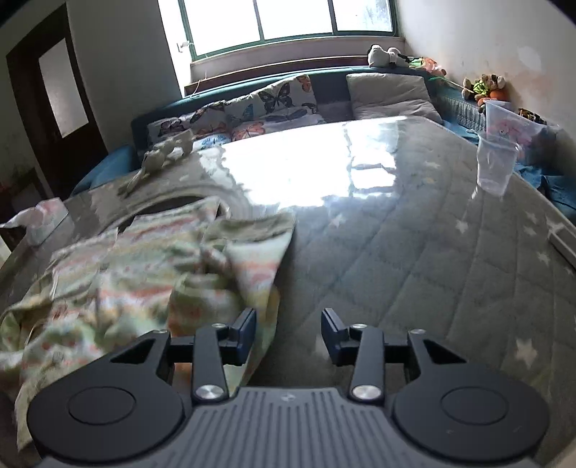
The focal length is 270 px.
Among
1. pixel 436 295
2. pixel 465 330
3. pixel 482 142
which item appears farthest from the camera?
pixel 482 142

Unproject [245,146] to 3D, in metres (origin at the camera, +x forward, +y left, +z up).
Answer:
(0.545, 0.093, 0.222)

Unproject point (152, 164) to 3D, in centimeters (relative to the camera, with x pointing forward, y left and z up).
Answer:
(53.0, 30.8, 19.1)

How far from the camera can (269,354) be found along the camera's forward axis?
0.186 meters

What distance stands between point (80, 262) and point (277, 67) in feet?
6.671

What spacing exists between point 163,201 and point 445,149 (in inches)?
20.17

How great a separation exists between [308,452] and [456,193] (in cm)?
35.8

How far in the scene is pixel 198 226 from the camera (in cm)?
33.3

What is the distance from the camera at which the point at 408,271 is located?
8.73 inches

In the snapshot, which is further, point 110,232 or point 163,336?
point 110,232

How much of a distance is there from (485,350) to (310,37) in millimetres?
2641

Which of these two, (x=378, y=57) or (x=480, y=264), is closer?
(x=480, y=264)

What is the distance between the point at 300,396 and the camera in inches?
2.14

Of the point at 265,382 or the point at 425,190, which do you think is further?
the point at 425,190

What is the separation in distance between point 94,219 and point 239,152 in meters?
0.334

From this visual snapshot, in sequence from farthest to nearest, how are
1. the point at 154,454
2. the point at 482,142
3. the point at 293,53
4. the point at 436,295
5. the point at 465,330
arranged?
the point at 293,53 → the point at 482,142 → the point at 436,295 → the point at 465,330 → the point at 154,454

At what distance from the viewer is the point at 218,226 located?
11.95 inches

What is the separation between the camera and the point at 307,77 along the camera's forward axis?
1495 mm

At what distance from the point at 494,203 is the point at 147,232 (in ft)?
1.580

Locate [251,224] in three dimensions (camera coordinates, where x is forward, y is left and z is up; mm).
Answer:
(305, 42, 28)

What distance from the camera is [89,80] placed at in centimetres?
132.5

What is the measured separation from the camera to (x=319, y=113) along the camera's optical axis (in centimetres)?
162.2

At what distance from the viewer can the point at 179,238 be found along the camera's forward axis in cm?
32.2
